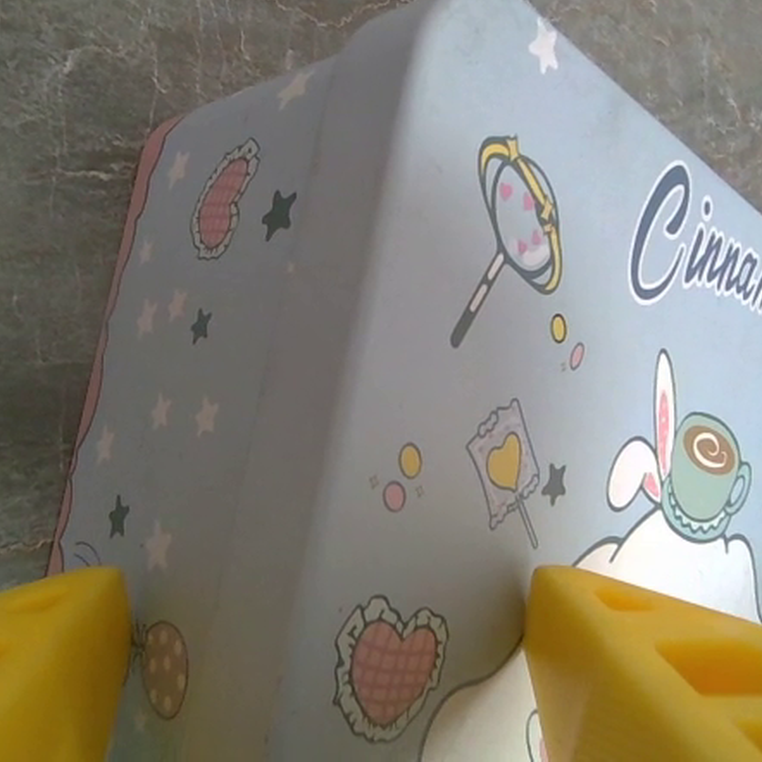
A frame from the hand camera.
[request] Left or right of the claw is the tin at x=428, y=366? Reply in plain English.
[reply] The lateral correction needed for the tin at x=428, y=366 is to the right.
[request] How far up or down in the gripper frame must the TCP shift to be aligned with the tin at x=428, y=366? Measure in centimeters. A rough figure will do. Reply in plain English.
[reply] According to the wrist camera, the tin at x=428, y=366 sits relative to the claw's center line at 4 cm up.
[request] Tell me the distance from the camera to the tin at x=428, y=366. Measure in centimeters. A rough figure will do. Reply in plain English.
[reply] The range from the camera to the tin at x=428, y=366 is 7 cm.
